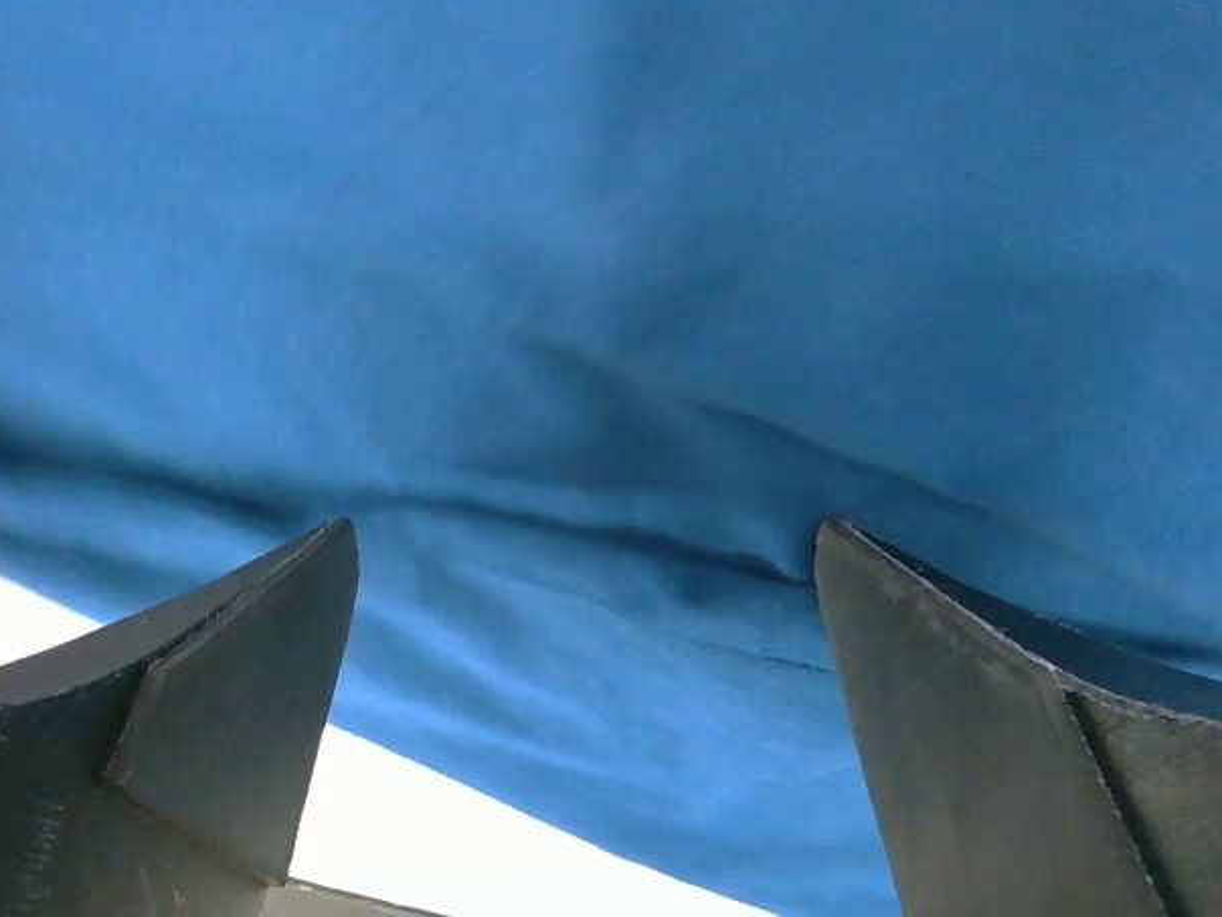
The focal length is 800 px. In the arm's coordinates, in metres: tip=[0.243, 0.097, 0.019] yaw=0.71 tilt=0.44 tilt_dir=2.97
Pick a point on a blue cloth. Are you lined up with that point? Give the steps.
Blue cloth: pixel (583, 268)
Where the gripper would land: (588, 532)
Offset right in the picture ~ 0.000 m
Offset up in the picture ~ 0.052 m
Picture right, in the arm's axes = (cos(yaw), sin(yaw)) = (cos(0.71), sin(0.71)) = (0.758, 0.652)
Picture up, in the arm's axes = (-sin(yaw), cos(yaw)) = (-0.652, 0.758)
Move = offset right * picture right + offset up * picture up = 0.000 * (0.758, 0.652) + 0.052 * (-0.652, 0.758) = (-0.034, 0.039) m
Target = tip + move = (0.243, 0.097) + (-0.034, 0.039) = (0.209, 0.136) m
Length of the move = sqrt((-0.034)**2 + 0.039**2) = 0.052 m
Lined up (within 0.02 m)? 0.052 >= 0.02, so no
